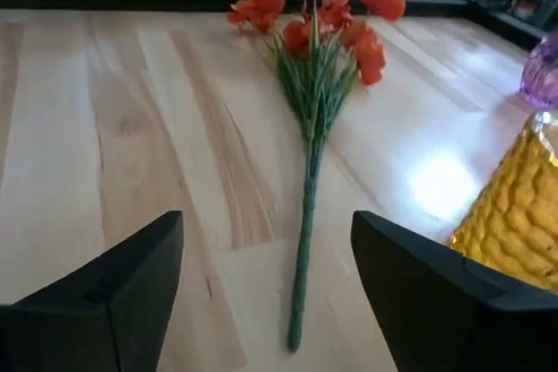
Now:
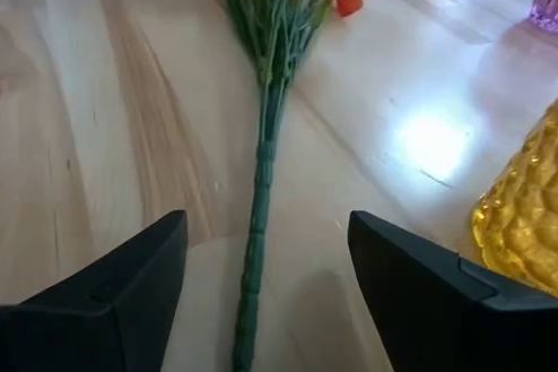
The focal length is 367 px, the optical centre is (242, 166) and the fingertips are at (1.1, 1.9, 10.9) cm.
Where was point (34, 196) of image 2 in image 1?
[162, 203]
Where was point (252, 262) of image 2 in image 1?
[302, 253]
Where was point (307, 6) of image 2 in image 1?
[339, 79]
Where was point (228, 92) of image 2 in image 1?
[281, 142]
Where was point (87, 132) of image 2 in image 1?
[189, 164]
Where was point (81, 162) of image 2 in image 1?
[188, 183]
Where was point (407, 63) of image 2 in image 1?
[414, 126]
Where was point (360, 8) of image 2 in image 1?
[380, 80]
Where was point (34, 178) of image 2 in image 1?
[160, 192]
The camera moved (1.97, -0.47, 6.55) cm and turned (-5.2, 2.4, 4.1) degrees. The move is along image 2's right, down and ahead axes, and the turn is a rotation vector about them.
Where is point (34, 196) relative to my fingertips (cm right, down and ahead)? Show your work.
Match in image 1: (162, 203)
Lens distortion: small
Corrected for the turn = (162, 203) rotated by (5.2, -2.4, -4.1) degrees = (148, 176)
Shift in x = 148 - 34 = 114 px
Pixels from centre = 148 - 242 = -94 px
Depth = (focal length * move right - pixels from centre * move ahead) / shift = (367 * 1.97 - (-94) * 6.55) / 114 = (722.99 - (-615.7)) / 114 = 1338.69 / 114 = 11.7 cm
Right of the camera = (x - centre x) * depth / focal length = (34 - 242) * 11.7 / 367 = -6.6 cm
Down from the camera = (y - centre y) * depth / focal length = (196 - 166) * 11.7 / 367 = 1.0 cm
Offset = (right, down, depth) - fingertips = (-6.6, 1.0, 11.7) - (1.1, 1.9, 10.9) = (-7.7, -0.9, 0.8) cm
Between the fingers? no
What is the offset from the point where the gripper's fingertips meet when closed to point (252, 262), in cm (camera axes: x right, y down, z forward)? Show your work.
Match in image 1: (302, 253)
Lens distortion: small
Corrected for the turn = (302, 253) rotated by (5.2, -2.4, -4.1) degrees = (290, 214)
Shift in y = 214 - 262 = -48 px
Pixels from centre = 214 - 166 = 48 px
Depth = (focal length * move down - pixels from centre * move ahead) / shift = (367 * (-0.47) - 48 * 6.55) / (-48) = (-172.49 - 314.4) / (-48) = -486.89 / (-48) = 10.1 cm
Right of the camera = (x - centre x) * depth / focal length = (252 - 242) * 10.1 / 367 = 0.3 cm
Down from the camera = (y - centre y) * depth / focal length = (262 - 166) * 10.1 / 367 = 2.6 cm
Offset = (right, down, depth) - fingertips = (0.3, 2.6, 10.1) - (1.1, 1.9, 10.9) = (-0.8, 0.7, -0.8) cm
Between the fingers? yes
